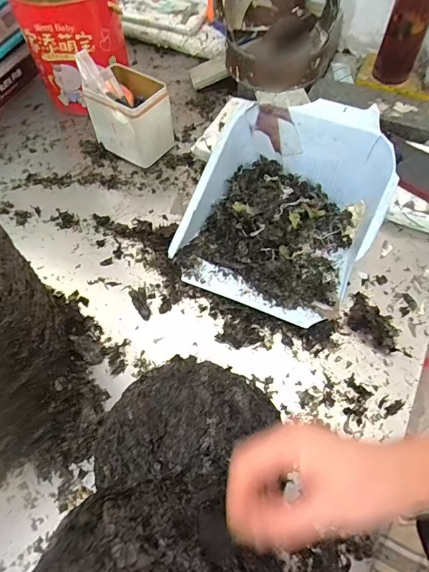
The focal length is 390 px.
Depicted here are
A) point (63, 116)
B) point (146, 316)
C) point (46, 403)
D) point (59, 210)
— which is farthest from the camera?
point (63, 116)

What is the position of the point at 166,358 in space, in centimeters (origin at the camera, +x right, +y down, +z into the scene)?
(-6.0, 9.0, 48.9)

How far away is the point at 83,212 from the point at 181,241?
180 mm

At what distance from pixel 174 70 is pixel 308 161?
40.9 cm

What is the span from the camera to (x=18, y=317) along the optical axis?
0.354 m

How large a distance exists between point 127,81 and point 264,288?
409 mm

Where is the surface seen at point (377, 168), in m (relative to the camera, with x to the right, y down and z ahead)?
(0.212, -0.154, 0.511)

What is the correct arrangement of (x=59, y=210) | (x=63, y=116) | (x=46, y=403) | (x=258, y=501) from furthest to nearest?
(x=63, y=116)
(x=59, y=210)
(x=46, y=403)
(x=258, y=501)

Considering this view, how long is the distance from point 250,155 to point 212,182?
0.085m

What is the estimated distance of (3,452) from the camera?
43.2cm

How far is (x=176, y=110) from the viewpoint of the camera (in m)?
0.734

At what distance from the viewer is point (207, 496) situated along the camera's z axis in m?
0.309

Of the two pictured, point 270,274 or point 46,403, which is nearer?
point 46,403

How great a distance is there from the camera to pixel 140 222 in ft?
1.961

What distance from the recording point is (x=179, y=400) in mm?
446

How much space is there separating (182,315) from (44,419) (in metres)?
0.202

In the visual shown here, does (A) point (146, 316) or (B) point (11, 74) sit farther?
(B) point (11, 74)

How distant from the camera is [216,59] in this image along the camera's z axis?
30.08 inches

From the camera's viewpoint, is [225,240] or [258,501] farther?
[225,240]

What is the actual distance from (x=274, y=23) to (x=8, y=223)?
53.0cm

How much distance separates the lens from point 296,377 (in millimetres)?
469

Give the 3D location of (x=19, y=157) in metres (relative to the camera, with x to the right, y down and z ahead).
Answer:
(-0.338, -0.222, 0.677)

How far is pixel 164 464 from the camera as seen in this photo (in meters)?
0.412
